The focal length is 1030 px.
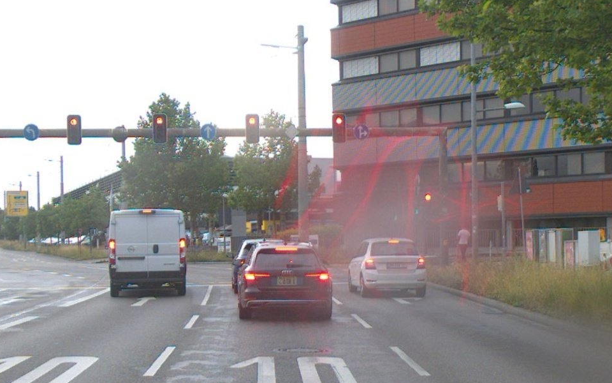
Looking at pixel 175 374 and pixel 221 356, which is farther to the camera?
pixel 221 356

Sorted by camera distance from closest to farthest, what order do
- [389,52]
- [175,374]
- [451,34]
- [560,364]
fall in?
[175,374] → [560,364] → [451,34] → [389,52]

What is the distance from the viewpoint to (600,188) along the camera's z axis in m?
63.3

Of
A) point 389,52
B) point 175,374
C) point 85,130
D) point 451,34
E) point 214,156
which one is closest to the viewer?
point 175,374

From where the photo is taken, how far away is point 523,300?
21.4 meters

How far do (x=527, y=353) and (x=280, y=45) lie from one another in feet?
136

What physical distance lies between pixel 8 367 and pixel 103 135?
27.2 m

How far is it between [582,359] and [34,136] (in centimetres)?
2903

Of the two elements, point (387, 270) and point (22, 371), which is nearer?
point (22, 371)

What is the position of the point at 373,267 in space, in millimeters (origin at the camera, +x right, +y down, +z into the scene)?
(1709, 1827, 25836)

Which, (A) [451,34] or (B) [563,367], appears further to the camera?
(A) [451,34]

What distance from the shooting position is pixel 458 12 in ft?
58.9

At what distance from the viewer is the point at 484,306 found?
21.9 metres

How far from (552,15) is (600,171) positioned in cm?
4948

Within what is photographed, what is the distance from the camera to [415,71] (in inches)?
2885

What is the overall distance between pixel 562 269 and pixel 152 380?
14.9 m

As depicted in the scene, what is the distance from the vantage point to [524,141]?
67220 mm

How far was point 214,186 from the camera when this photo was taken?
6956cm

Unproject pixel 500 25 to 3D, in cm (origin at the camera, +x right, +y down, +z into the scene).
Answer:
(330, -266, 1749)

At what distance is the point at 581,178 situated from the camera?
6441 centimetres

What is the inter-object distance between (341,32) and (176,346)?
6537 cm

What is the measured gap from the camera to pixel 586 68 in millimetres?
18971

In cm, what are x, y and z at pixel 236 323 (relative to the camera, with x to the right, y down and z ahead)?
(-127, 229, 1872)
